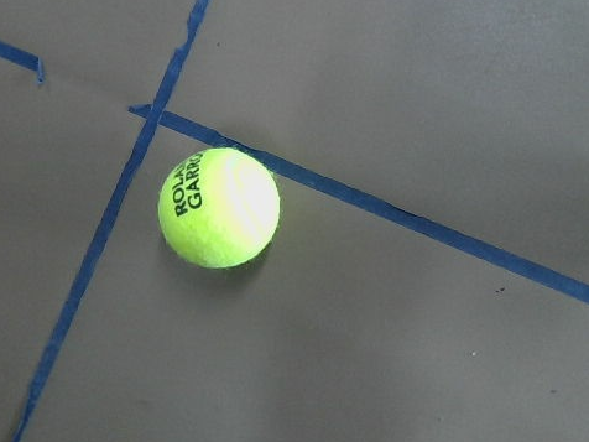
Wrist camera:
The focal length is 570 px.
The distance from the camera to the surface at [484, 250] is 13.4 in.
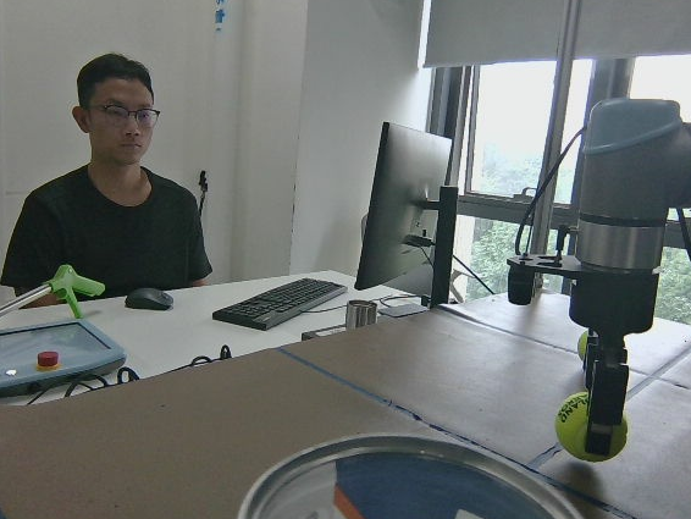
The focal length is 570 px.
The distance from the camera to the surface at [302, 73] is 95.2 in.
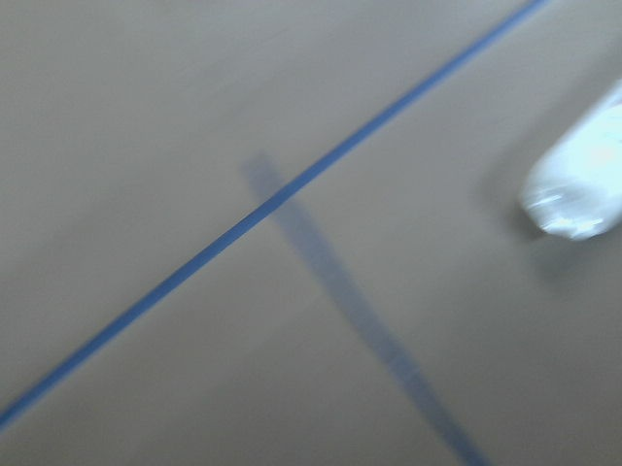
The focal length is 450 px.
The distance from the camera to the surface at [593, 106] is 16.4 in.
